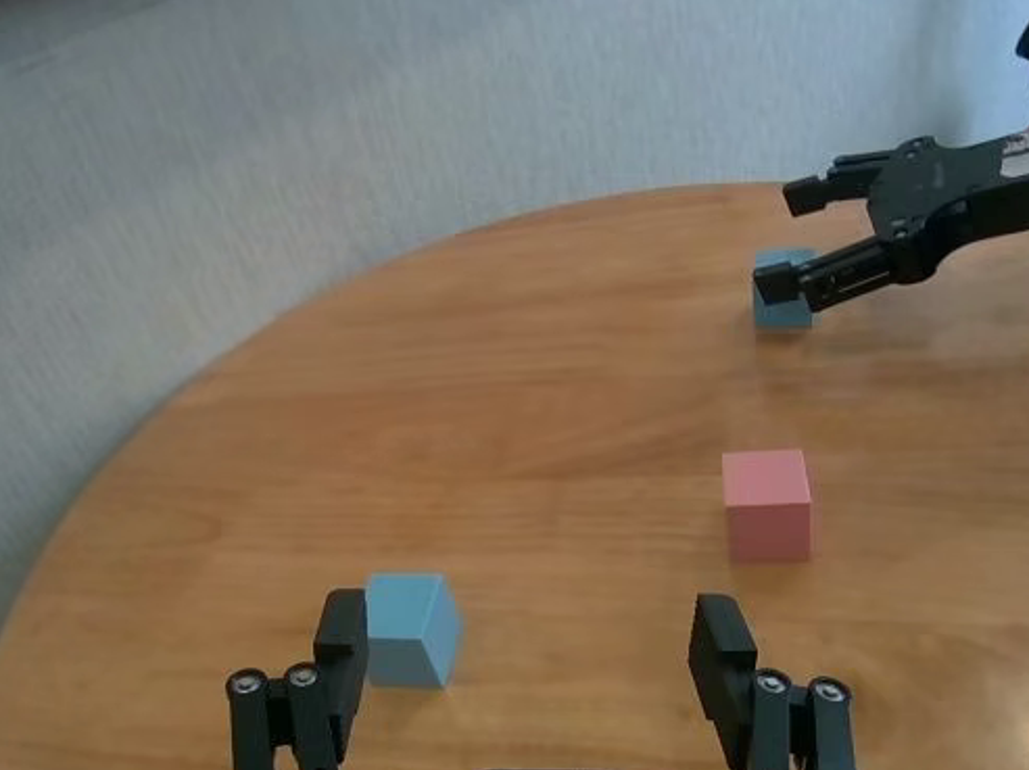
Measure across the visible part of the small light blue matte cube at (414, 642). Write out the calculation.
Real span ≈ 4.0 cm
Endpoints: (414, 574), (414, 685)
Apparent span = 685 - 574 = 111 px
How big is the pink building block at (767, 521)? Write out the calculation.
Real span ≈ 4.2 cm
Endpoints: (767, 451), (767, 560)
Apparent span = 560 - 451 = 109 px
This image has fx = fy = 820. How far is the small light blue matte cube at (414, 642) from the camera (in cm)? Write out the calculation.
Distance from the camera = focal length * real span / apparent span = 820 * 4.0 / 111 = 29.5 cm
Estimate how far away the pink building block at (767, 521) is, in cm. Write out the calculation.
Distance from the camera = focal length * real span / apparent span = 820 * 4.2 / 109 = 31.6 cm
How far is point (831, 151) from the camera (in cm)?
121.3
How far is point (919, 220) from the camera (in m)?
0.357
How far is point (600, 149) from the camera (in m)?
0.807
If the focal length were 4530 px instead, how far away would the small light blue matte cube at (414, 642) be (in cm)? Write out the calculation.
Distance from the camera = focal length * real span / apparent span = 4530 * 4.0 / 111 = 163.2 cm
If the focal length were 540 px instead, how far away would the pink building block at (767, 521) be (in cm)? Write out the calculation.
Distance from the camera = focal length * real span / apparent span = 540 * 4.2 / 109 = 20.8 cm
